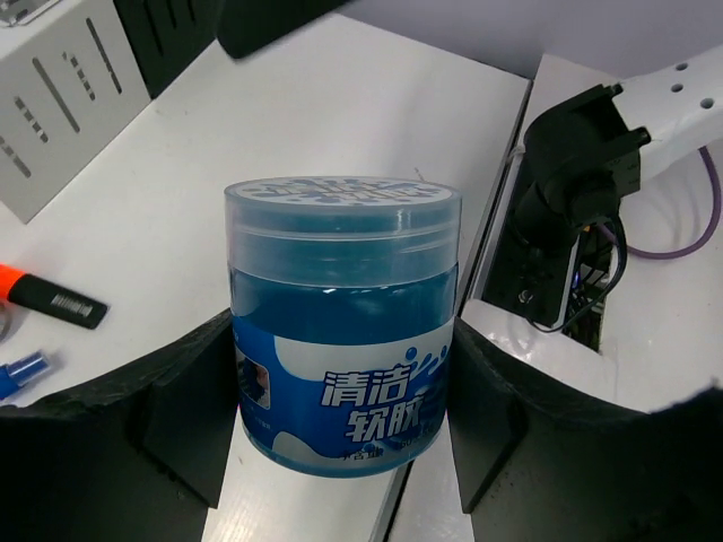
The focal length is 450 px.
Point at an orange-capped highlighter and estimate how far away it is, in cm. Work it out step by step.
Pixel: (24, 288)
Opposite edges: (44, 313), (55, 284)
Apparent size = √((55 - 44)² + (313 - 284)²) = 31 px
Physical size ≈ 2.5 cm
Distance = focal length · physical size / apparent size = 450 · 2.5 / 31 = 36.3 cm
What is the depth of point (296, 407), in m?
0.106
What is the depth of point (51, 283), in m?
0.369
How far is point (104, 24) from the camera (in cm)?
39.6
